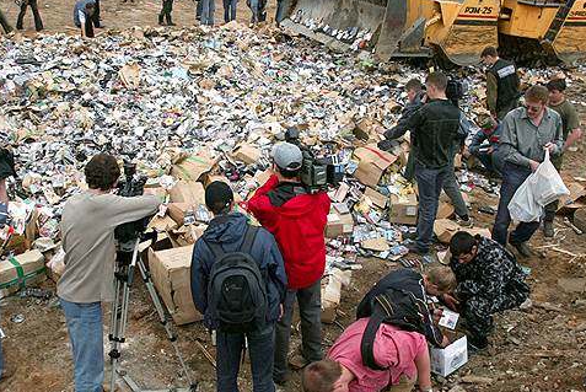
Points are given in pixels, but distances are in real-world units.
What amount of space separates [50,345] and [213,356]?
1192 millimetres

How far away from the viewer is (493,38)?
10581 millimetres

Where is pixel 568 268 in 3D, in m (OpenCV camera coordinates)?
(2.53, 0.66, 5.67)

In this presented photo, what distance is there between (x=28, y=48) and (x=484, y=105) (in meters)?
7.59

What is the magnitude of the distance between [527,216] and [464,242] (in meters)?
1.70

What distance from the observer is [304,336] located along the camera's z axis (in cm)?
416

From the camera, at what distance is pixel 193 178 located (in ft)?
20.4

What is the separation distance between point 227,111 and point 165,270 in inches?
162

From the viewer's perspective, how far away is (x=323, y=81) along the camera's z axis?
10.0 meters

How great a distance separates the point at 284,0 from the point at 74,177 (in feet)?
26.3

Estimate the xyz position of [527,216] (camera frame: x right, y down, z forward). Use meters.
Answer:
(2.07, 0.18, 5.44)

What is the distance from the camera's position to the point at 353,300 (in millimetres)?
5164

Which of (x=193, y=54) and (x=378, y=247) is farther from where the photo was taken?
(x=193, y=54)

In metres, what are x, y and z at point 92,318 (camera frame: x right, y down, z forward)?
(-1.15, 0.71, 3.44)

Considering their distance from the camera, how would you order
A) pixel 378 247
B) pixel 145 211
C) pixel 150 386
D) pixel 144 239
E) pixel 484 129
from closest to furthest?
pixel 145 211
pixel 150 386
pixel 144 239
pixel 378 247
pixel 484 129

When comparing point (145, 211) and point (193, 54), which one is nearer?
point (145, 211)

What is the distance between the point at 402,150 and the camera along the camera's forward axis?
7.48 m

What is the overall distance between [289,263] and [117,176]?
3.80 ft

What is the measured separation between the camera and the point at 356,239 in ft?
19.6

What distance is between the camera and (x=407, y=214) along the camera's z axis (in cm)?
632

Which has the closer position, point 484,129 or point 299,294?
point 299,294

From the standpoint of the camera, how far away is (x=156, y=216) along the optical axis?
17.5 feet

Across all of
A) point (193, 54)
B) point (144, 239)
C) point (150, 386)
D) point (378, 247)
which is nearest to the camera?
point (150, 386)
